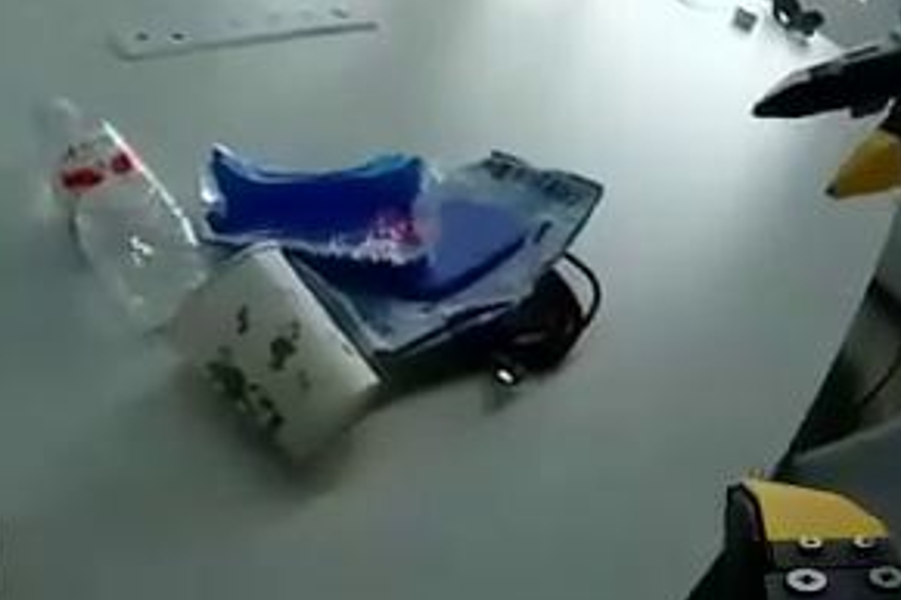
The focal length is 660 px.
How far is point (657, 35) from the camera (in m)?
0.956
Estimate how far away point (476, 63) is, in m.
0.679
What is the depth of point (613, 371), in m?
0.377
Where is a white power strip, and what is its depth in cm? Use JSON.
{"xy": [166, 38], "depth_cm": 58.0}
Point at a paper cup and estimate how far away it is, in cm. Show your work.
Position in the image: (256, 327)
Endpoints: (212, 280), (336, 435)
Apparent size = √((336 - 212)² + (435 - 280)²) = 198 px
Real size ≈ 8.7 cm
Distance from the camera = focal length × real size / apparent size = 660 × 8.7 / 198 = 29.0 cm
